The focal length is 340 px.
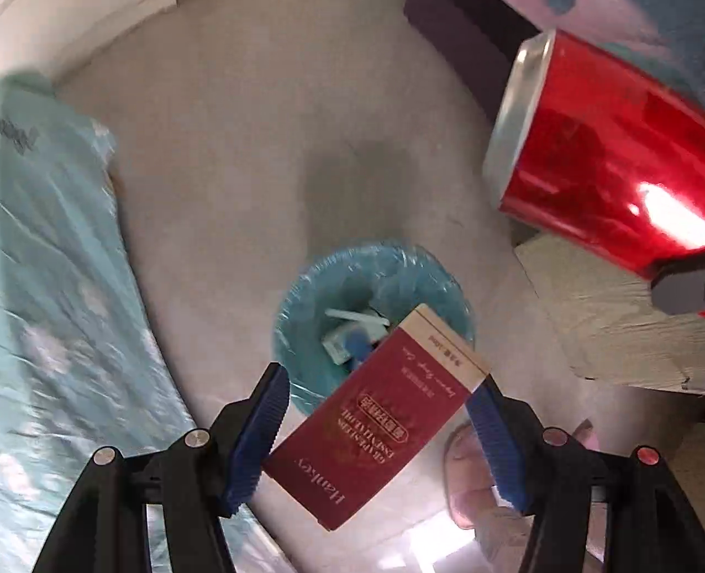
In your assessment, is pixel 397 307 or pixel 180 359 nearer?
pixel 397 307

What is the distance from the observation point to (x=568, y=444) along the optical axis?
0.211 feet

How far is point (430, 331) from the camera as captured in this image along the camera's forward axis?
0.092 metres

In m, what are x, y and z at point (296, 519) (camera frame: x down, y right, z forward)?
(0.480, -0.126, 0.579)

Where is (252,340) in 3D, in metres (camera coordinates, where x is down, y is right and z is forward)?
(0.103, -0.192, 0.630)

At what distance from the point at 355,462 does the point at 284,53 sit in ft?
3.107

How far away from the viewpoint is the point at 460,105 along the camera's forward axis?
0.721 m

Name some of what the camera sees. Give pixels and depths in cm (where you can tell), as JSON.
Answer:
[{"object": "teal liner", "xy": [315, 310]}, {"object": "dark red carton", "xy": [375, 421], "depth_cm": 8.5}, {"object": "wooden bedside cabinet", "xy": [652, 332], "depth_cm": 35.3}, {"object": "light blue cover", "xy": [27, 299]}]

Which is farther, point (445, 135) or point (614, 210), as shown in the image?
point (445, 135)

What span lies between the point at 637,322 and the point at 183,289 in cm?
81.8

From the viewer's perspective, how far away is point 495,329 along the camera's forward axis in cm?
65.0

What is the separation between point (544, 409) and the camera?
62.9 centimetres

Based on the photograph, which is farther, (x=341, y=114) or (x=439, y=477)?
(x=341, y=114)

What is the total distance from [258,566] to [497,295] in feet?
2.230

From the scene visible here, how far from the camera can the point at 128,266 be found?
54.2cm

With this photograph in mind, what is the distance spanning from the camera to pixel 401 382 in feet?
0.289

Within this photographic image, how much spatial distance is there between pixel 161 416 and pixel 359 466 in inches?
19.17

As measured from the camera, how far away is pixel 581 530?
0.040 meters
